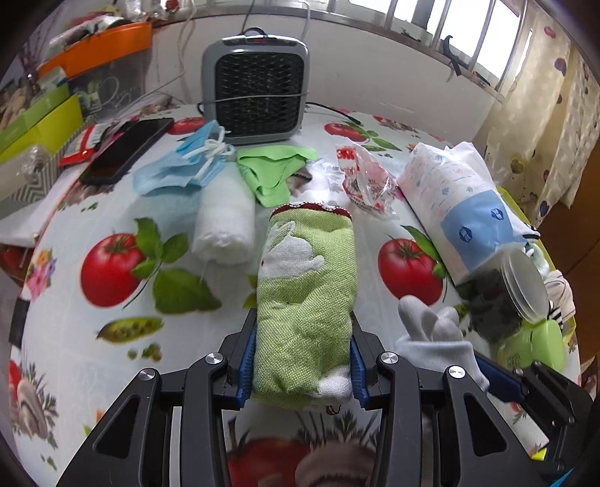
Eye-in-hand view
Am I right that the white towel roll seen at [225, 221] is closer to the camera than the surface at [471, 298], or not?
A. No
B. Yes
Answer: B.
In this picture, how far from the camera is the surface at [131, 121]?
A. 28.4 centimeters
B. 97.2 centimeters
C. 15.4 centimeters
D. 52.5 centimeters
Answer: A.
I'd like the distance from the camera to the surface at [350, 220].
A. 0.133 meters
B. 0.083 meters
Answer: A.
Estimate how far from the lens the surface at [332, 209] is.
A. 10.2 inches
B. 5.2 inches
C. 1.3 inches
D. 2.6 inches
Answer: B.
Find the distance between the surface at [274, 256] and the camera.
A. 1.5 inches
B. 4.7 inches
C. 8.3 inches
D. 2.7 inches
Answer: B.
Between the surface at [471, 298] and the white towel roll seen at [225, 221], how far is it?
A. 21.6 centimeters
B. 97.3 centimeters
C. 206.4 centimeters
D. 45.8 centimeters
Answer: A.
